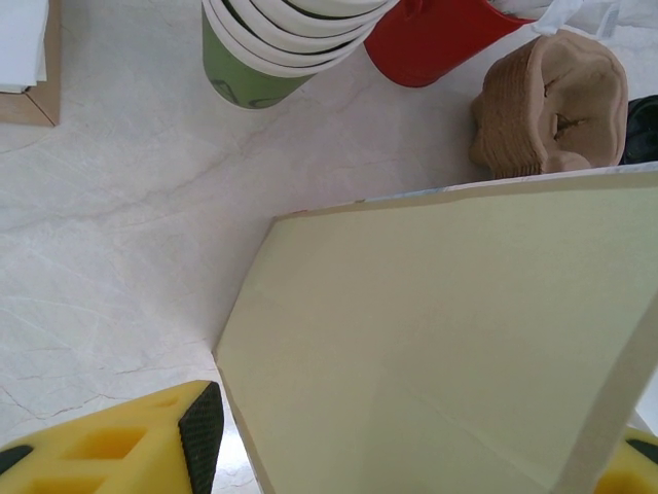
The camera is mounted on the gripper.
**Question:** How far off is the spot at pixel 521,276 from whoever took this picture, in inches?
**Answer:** 2.7

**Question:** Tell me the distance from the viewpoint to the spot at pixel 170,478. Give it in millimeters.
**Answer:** 65

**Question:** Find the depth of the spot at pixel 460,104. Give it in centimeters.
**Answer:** 36.7

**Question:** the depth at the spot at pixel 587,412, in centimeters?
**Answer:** 5.0

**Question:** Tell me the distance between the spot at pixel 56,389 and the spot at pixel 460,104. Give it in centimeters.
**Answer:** 38.5

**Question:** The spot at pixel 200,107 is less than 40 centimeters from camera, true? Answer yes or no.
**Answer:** yes

